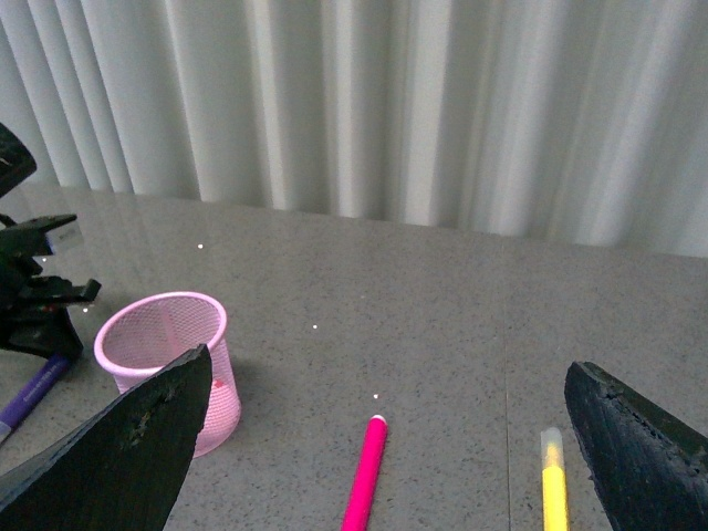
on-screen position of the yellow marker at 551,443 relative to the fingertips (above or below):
Below
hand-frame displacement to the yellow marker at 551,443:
Right: 14 centimeters; down: 21 centimeters; forward: 15 centimeters
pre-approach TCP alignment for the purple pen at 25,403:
Left: 29 centimeters; down: 21 centimeters
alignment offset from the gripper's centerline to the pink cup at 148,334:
Left: 17 centimeters; down: 15 centimeters
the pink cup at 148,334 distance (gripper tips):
30 centimeters
